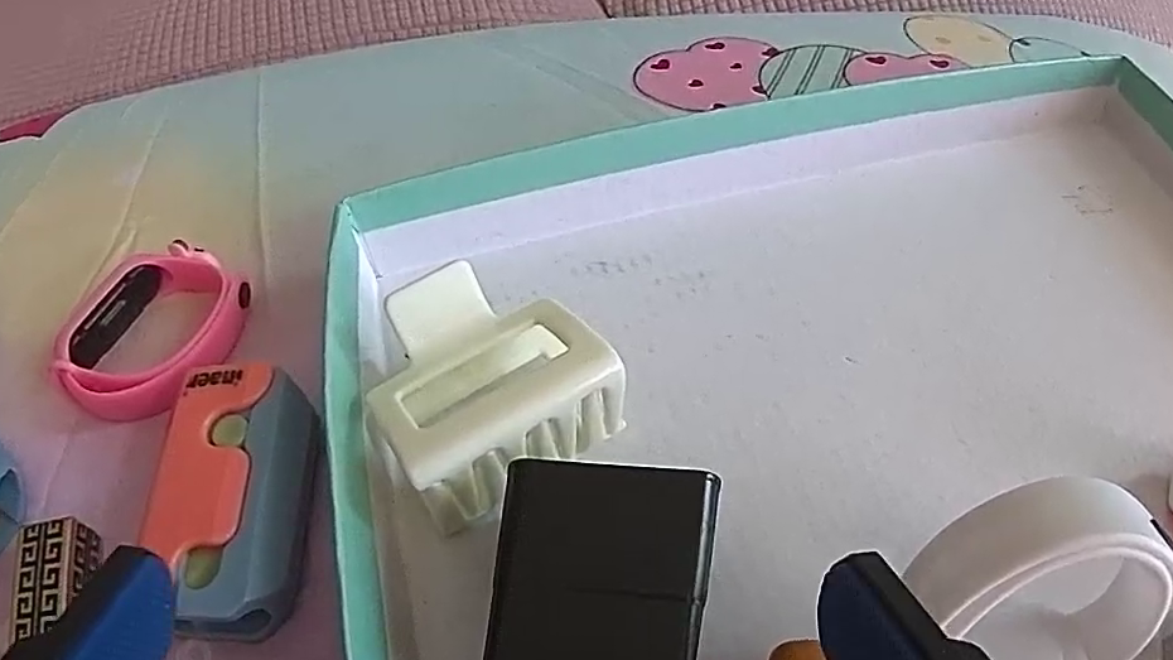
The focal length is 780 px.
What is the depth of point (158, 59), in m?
0.389
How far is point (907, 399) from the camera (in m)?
0.175
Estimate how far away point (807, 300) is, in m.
0.200
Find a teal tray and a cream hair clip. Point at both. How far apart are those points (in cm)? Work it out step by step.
Teal tray: pixel (348, 572), depth ≈ 14.5 cm
Cream hair clip: pixel (496, 401), depth ≈ 16.0 cm
Offset in the image plane ≈ 4.4 cm
Depth offset = 16.0 − 14.5 = 1.5 cm
Distance = √(offset in the image plane² + depth offset²) = √(4.4² + 1.5²) = 4.6 cm
